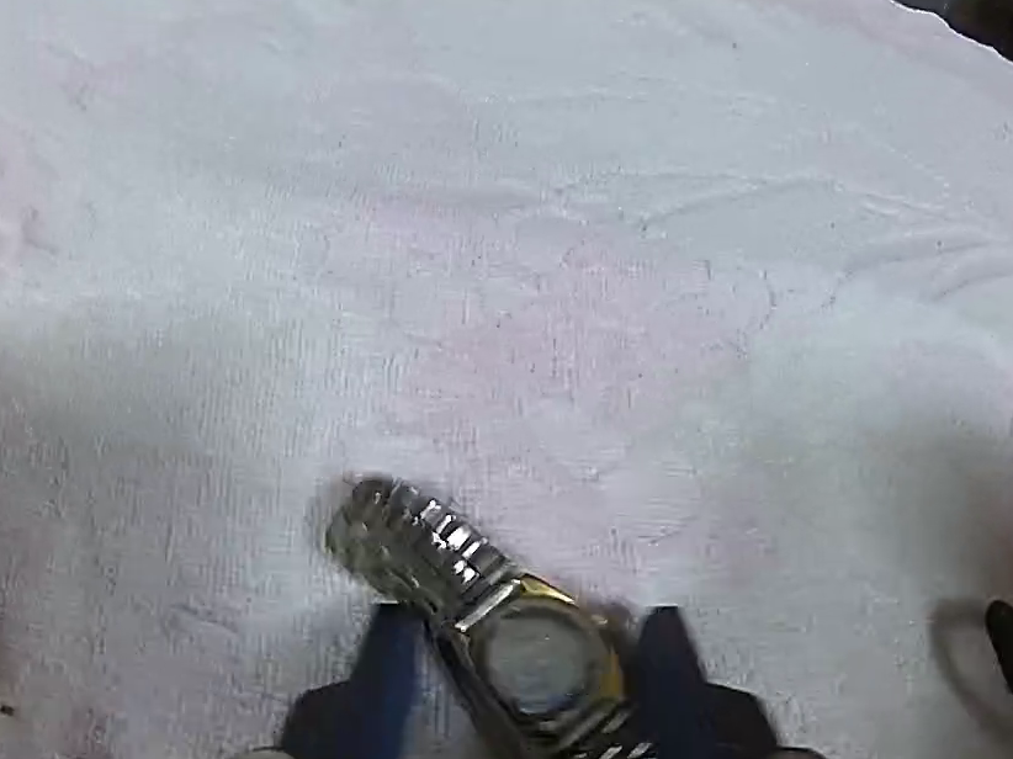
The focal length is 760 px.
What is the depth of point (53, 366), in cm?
13.5
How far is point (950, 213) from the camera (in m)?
0.24
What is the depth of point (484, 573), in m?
0.12
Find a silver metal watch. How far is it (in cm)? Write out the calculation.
Pixel: (536, 670)
Edge pixels: (454, 682), (563, 592)
Size in the image = √((563 - 454)² + (682 - 592)²) = 141 px
Real size ≈ 2.3 cm
Depth = focal length · real size / size in the image = 760 · 2.3 / 141 = 12.4 cm
